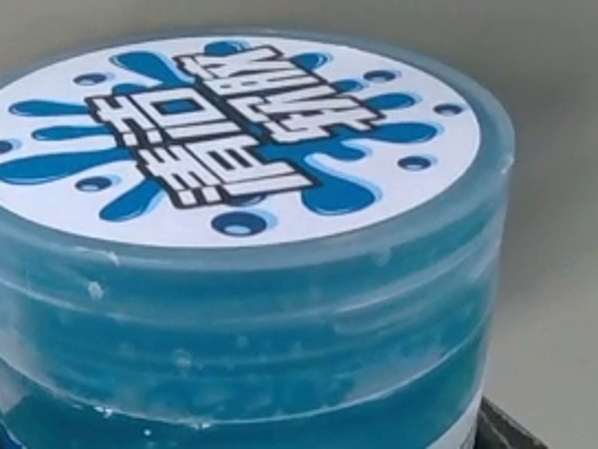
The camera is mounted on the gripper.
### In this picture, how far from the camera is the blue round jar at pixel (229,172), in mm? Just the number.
92

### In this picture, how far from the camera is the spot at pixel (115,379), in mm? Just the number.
85

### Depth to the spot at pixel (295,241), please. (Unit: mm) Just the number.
82

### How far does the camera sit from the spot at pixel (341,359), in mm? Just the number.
86

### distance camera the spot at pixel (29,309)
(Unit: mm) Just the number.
85

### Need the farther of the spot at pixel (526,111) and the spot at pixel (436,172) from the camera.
spot at pixel (526,111)

